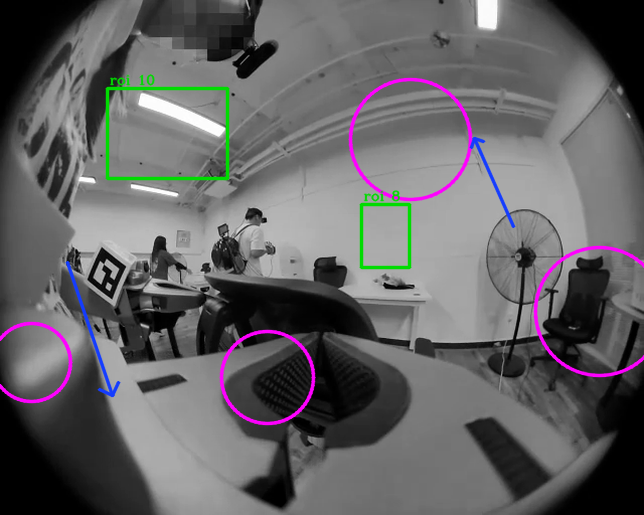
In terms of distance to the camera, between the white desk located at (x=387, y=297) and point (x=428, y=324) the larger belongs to point (x=428, y=324).
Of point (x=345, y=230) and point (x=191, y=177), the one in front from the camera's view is point (x=345, y=230).
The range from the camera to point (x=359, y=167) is 1.96 m.
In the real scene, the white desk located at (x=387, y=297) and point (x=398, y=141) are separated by 2.08 m, point to point.
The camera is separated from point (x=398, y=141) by 1.68 m.
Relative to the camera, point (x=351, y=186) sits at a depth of 2.00 m.
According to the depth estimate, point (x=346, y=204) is 2.03 m from the camera.
